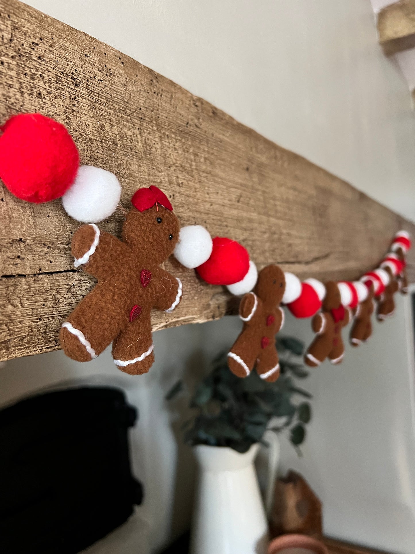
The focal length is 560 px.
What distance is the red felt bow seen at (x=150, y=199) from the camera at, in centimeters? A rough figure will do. 29 centimetres
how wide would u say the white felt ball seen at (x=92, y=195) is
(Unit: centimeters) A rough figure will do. 3 centimetres
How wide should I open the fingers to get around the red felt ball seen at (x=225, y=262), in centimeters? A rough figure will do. 3 centimetres
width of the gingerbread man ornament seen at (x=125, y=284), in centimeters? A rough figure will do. 5 centimetres
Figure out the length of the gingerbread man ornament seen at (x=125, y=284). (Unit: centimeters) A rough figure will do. 9 centimetres
